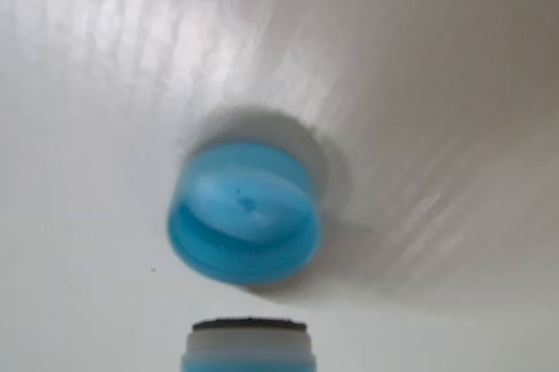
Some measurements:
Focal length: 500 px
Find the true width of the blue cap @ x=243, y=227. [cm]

2.6 cm

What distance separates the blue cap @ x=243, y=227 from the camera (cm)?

8.9 cm

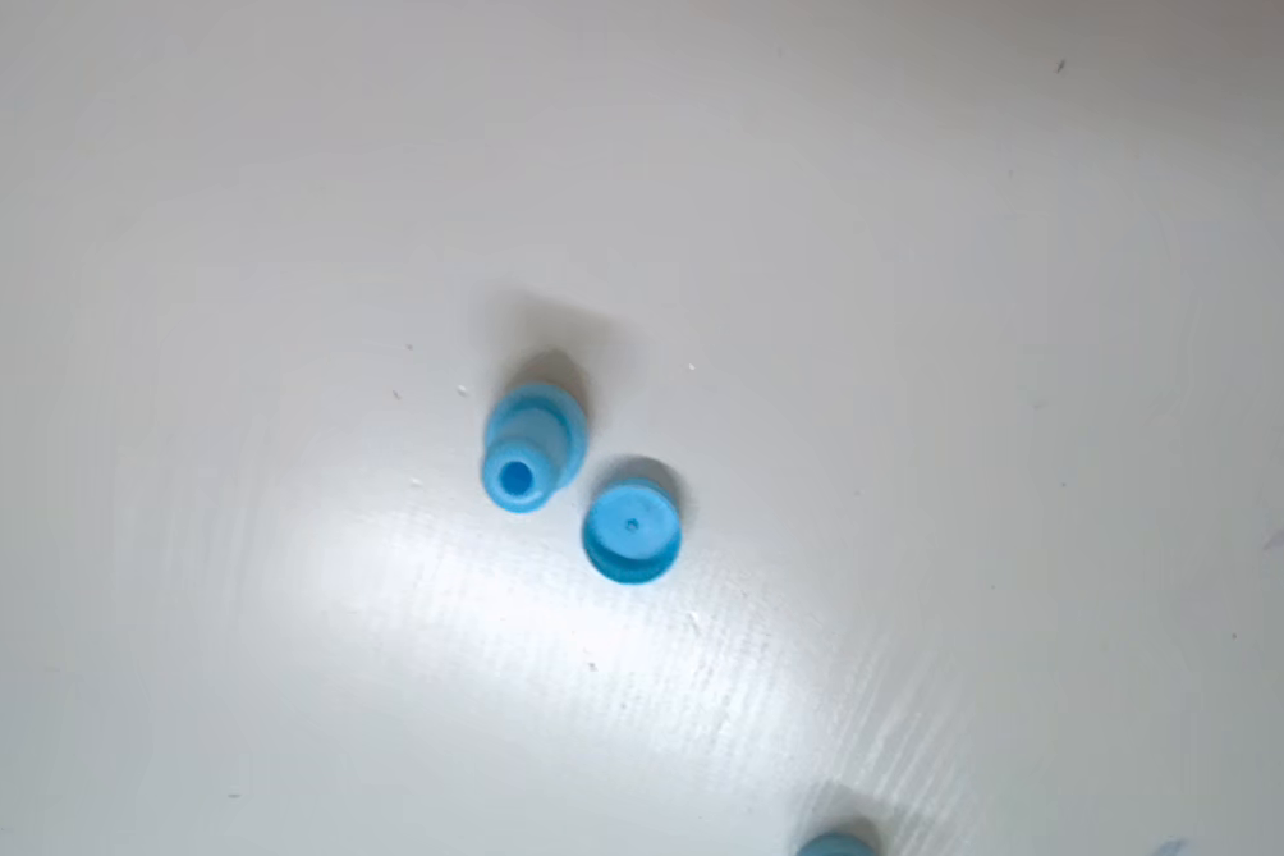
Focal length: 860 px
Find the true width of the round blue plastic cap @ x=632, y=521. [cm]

2.6 cm

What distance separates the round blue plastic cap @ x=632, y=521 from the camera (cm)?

23.1 cm

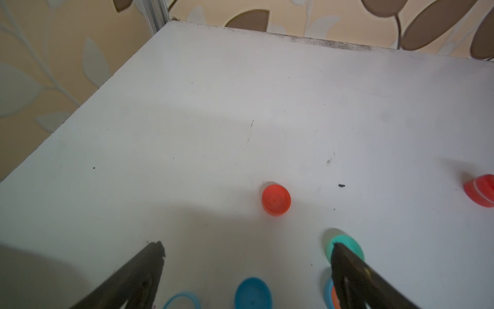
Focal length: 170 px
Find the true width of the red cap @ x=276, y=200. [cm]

2.7 cm

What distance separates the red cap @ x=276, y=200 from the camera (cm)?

16.1 cm

